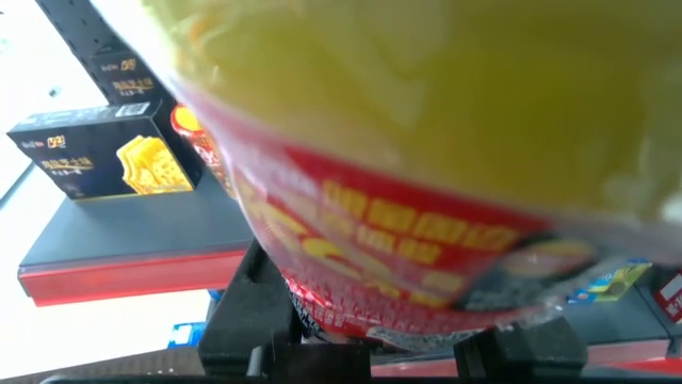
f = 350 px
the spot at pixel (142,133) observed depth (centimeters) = 34
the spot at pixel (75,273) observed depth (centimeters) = 35
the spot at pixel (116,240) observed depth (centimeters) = 36
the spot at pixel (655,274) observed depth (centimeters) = 65
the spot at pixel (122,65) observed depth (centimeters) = 46
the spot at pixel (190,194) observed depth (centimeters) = 39
